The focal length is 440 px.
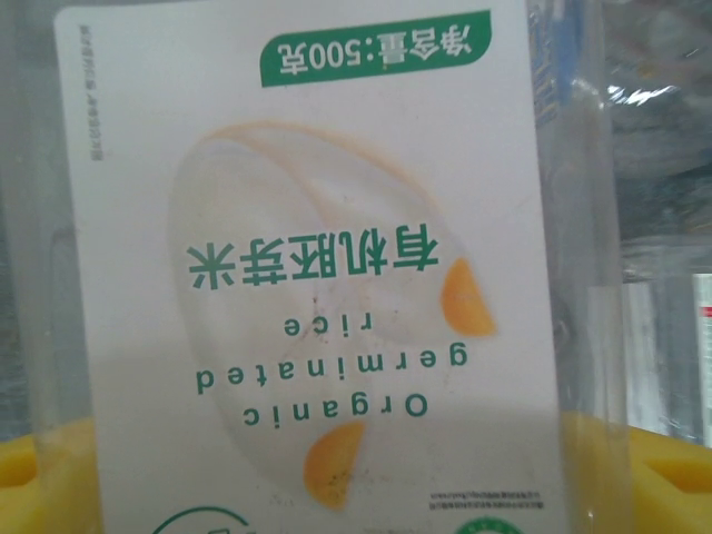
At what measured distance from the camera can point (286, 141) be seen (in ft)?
0.207

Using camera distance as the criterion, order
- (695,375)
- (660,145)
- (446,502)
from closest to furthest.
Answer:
(446,502), (695,375), (660,145)

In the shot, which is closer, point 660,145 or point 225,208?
point 225,208

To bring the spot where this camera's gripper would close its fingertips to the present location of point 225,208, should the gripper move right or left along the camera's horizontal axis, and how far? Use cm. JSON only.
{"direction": "left", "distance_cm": 1.9}

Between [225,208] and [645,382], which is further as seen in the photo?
[645,382]

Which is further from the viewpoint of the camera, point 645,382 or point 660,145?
point 660,145

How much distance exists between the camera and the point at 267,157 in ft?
0.206

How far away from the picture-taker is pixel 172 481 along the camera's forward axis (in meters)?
0.067

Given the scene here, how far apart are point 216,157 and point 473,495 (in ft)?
0.196

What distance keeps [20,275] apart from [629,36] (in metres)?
0.259

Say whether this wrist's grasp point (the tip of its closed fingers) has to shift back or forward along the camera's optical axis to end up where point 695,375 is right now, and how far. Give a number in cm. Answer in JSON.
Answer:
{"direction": "forward", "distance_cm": 3.4}

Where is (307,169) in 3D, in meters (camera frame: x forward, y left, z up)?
(0.063, 0.006, 0.014)

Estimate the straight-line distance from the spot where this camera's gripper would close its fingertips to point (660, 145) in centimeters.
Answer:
19.3

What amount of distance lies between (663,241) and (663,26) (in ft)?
0.290

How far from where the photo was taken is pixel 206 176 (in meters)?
0.062

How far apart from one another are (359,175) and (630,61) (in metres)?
0.145

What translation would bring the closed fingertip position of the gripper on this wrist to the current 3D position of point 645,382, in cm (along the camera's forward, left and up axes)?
(4.2, -9.1, -0.1)

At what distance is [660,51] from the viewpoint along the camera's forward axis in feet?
0.511

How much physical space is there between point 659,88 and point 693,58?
0.061 ft

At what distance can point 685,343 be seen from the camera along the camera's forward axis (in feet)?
0.424

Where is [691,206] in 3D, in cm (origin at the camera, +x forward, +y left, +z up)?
(19.7, -15.5, 2.8)

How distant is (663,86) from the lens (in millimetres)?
156

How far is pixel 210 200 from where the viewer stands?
62mm

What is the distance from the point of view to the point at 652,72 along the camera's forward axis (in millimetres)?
154

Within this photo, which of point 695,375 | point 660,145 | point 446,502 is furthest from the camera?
point 660,145

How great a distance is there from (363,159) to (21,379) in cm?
19.6

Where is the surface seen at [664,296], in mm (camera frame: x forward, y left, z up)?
(133, -96, -9)
